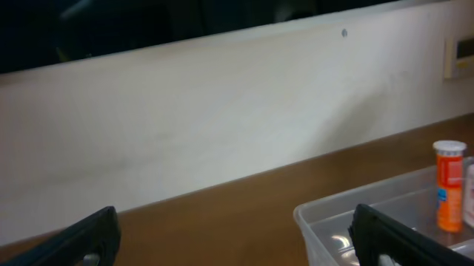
> If arms enter from the left and right edges of the photo and the nearer arm always does the grasp, should the left arm take the orange Redoxon tube?
no
> Suppose someone pokes the orange Redoxon tube so it slides right in the picture; does it go away from the centre or toward the centre of the frame?
away from the centre
